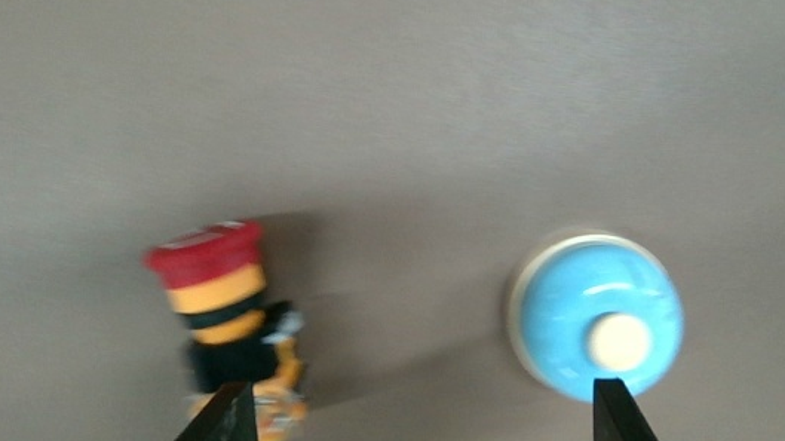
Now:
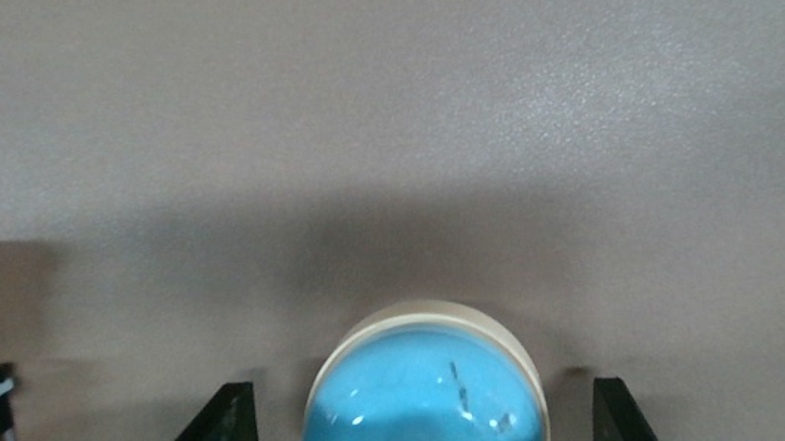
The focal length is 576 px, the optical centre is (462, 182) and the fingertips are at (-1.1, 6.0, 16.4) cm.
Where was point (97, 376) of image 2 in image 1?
[351, 304]
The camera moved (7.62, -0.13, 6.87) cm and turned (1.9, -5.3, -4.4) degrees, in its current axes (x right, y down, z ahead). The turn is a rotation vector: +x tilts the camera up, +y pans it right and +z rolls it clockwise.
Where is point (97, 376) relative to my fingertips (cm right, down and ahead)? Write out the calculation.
Same point in image 1: (351, 304)
Lens distortion: small
Without the rotation = (351, 304) rotated by (-1.9, 5.3, 4.4) degrees = (395, 315)
Shift in x = 395 - 97 = 298 px
Pixels from centre = 395 - 462 = -67 px
Depth = (focal length * move right - pixels from centre * move ahead) / shift = (576 * 7.62 - (-67) * 6.87) / 298 = (4389.12 - (-460.29)) / 298 = 4849.41 / 298 = 16.3 cm
Right of the camera: about -10.5 cm
Down from the camera: about 5.6 cm
Offset = (right, down, depth) - fingertips = (-10.5, 5.6, 16.3) - (-1.1, 6.0, 16.4) = (-9.4, -0.4, -0.1) cm
Is that point where the fingertips would close? no
